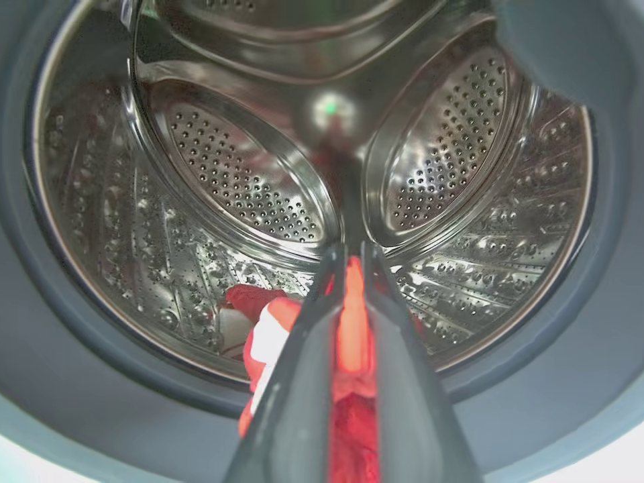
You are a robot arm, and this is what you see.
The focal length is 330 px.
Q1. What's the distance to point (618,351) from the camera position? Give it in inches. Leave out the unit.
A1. 5.7

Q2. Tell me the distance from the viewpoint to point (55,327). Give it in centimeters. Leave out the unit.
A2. 19.4

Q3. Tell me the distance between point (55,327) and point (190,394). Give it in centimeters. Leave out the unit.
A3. 10.5

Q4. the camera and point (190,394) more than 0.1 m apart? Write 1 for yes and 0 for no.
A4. 1

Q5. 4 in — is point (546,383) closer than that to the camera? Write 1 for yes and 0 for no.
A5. 0

